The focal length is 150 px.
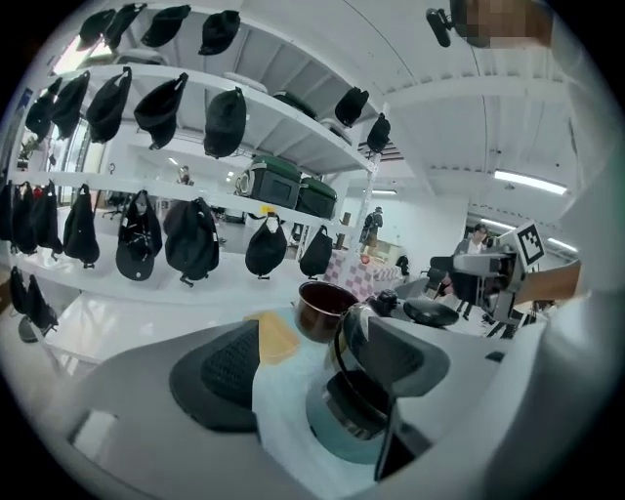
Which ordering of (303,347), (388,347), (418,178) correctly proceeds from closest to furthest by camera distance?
(388,347)
(303,347)
(418,178)

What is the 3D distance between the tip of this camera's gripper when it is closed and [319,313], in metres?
0.305

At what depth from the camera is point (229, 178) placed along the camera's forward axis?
397.8 cm

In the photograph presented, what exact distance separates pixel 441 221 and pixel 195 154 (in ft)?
23.784

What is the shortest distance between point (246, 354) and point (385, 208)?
200.14 inches

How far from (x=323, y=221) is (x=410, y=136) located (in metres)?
2.720

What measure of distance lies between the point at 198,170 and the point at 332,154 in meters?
4.760

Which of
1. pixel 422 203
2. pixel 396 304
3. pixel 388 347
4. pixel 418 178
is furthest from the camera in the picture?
pixel 422 203

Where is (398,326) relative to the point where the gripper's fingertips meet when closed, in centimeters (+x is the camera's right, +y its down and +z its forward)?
(3.6, -1.2, -4.4)

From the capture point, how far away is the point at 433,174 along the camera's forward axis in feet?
8.359

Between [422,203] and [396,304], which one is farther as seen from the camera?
[422,203]

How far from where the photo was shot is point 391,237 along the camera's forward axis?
4.229m

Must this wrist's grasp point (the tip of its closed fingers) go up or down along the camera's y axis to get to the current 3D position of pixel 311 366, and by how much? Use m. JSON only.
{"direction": "down", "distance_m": 0.257}

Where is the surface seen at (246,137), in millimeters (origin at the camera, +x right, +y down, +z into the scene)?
(-432, -704, 756)

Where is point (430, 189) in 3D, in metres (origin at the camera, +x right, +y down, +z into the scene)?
(3.004, -1.514, 3.114)

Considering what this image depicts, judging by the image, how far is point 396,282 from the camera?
5.711ft

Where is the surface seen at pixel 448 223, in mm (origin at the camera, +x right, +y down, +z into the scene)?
(3567, -662, 3098)

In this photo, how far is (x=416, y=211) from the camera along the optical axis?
146.44 inches

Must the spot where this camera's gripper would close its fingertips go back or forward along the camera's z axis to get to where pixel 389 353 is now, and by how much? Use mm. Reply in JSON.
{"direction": "back", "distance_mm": 49}

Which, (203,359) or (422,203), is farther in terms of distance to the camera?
(422,203)

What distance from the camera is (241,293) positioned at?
0.594 meters

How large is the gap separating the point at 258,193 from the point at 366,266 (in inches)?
39.78

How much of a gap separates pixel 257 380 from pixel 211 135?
67.3 centimetres

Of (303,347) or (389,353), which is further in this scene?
(303,347)

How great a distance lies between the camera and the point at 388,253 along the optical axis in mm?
4047

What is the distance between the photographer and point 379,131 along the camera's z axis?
2.342ft

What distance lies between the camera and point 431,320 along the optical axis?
0.146 m
